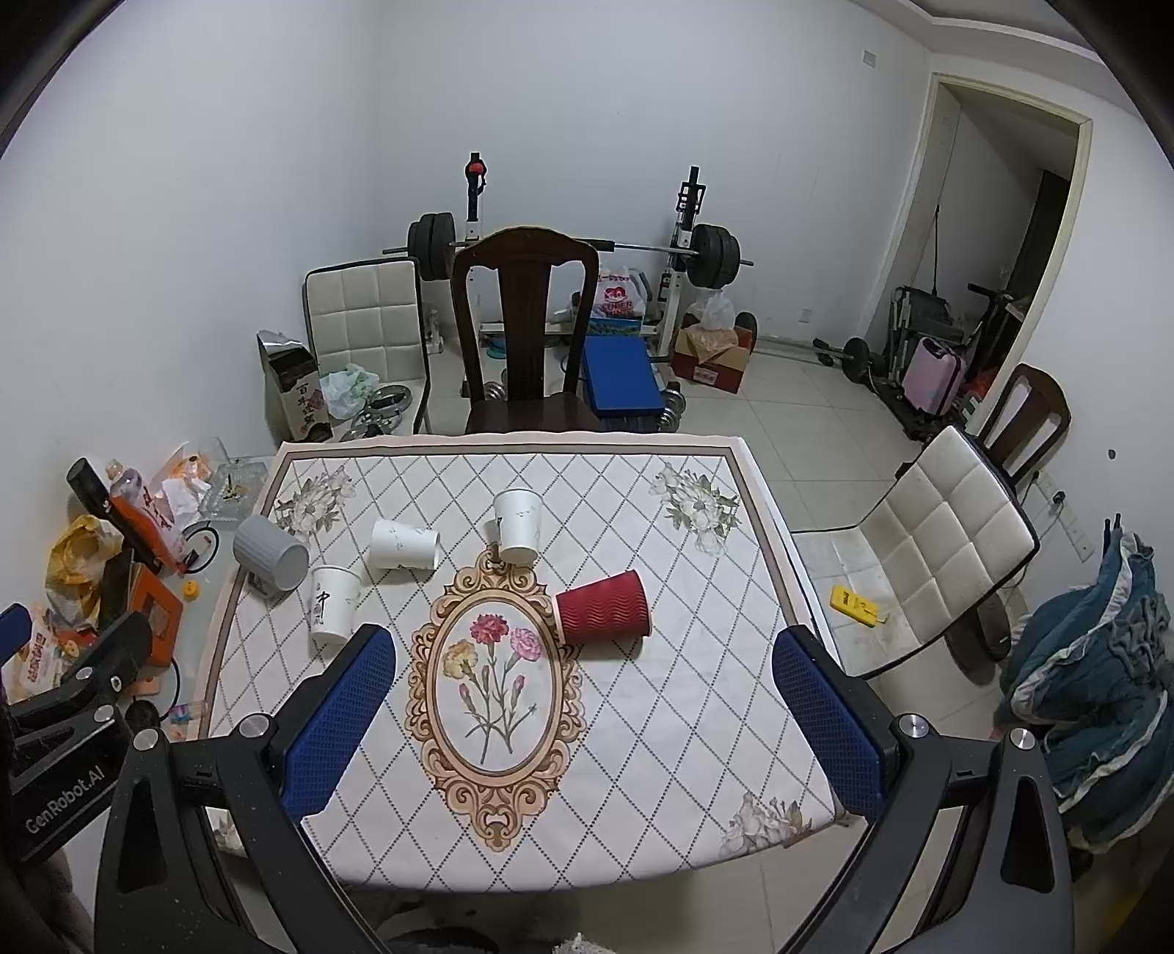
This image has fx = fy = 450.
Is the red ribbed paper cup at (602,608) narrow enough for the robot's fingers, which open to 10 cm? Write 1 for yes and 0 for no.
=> 1
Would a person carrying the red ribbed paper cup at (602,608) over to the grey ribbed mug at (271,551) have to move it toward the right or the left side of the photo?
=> left
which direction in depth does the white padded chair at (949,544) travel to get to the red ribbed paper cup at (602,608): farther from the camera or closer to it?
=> closer
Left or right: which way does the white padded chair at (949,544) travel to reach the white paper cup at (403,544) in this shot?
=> left
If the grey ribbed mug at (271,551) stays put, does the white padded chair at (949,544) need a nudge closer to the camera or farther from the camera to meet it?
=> closer
